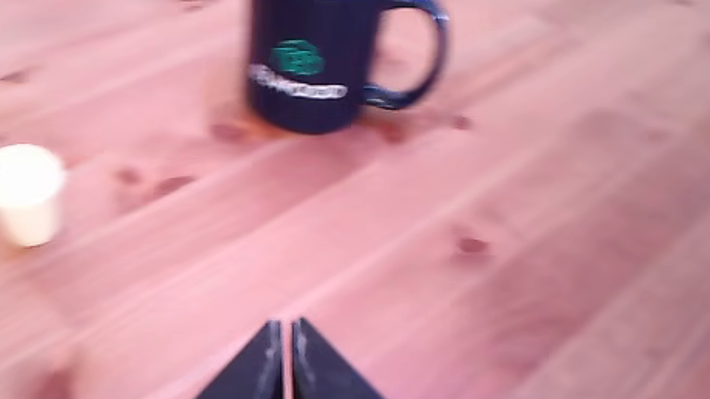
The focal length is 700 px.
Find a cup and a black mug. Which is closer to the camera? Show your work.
Cup: at (16, 180), depth ≈ 32.4 cm
Black mug: at (299, 14), depth ≈ 36.7 cm
Depths: 32.4 < 36.7
Closer to the camera: cup
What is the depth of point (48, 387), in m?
0.301
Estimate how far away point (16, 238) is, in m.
0.347
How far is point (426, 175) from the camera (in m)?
0.410
